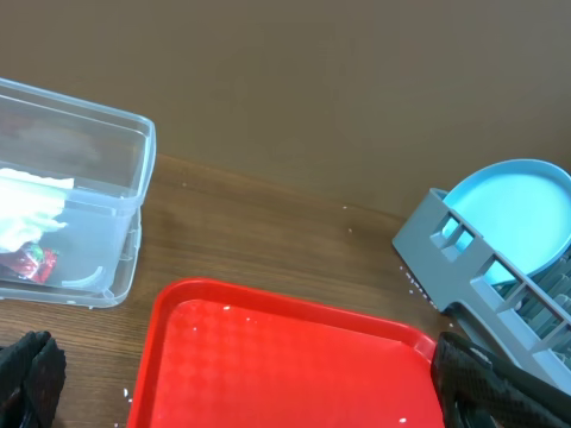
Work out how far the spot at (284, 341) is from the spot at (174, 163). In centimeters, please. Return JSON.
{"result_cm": 34.0}
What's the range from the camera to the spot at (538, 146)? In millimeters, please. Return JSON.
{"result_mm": 722}
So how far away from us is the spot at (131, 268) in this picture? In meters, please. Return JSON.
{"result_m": 0.341}
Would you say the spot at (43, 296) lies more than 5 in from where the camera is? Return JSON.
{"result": true}
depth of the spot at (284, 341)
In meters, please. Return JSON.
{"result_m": 0.347}
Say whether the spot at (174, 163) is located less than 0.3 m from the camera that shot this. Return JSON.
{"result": false}
